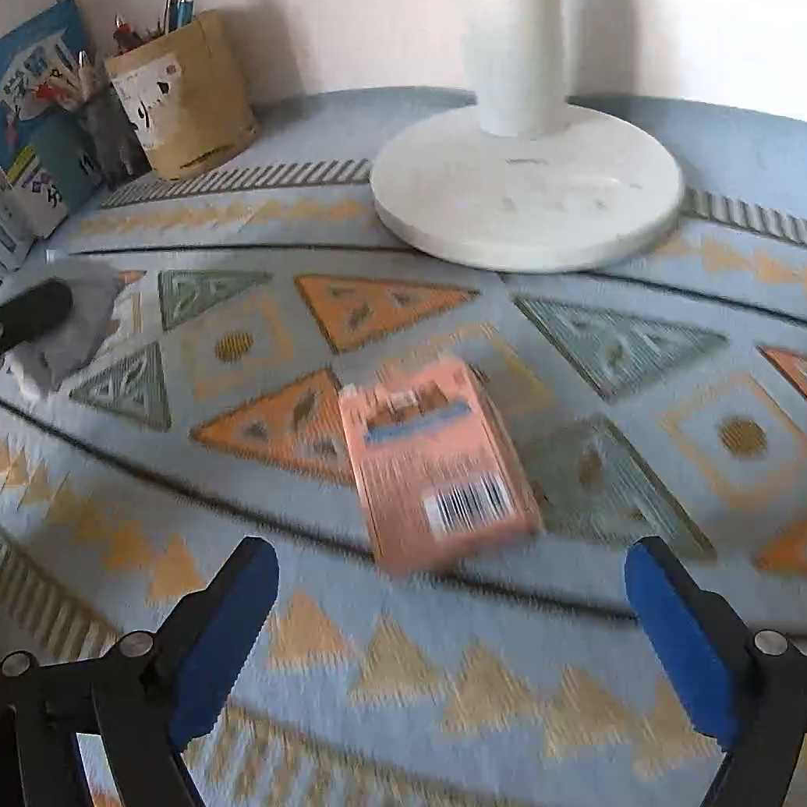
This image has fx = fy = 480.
### Tell me how wide the pink snack packet is.
4 cm.

